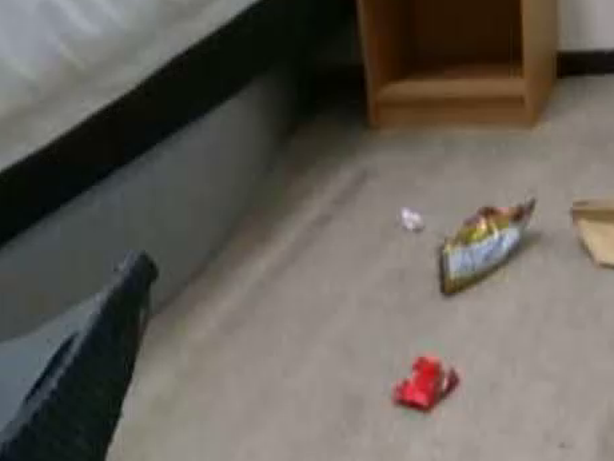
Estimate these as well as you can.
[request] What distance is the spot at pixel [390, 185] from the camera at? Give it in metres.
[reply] Its depth is about 1.288 metres.
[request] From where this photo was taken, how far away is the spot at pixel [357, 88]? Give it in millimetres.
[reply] Estimated at 1831 millimetres.
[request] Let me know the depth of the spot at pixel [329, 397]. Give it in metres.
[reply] It's 0.817 metres away.
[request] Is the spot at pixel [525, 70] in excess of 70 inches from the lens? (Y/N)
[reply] N.
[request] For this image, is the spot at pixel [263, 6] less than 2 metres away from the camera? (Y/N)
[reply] Y.
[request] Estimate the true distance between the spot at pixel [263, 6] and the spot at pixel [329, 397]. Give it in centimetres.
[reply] 68.7 centimetres
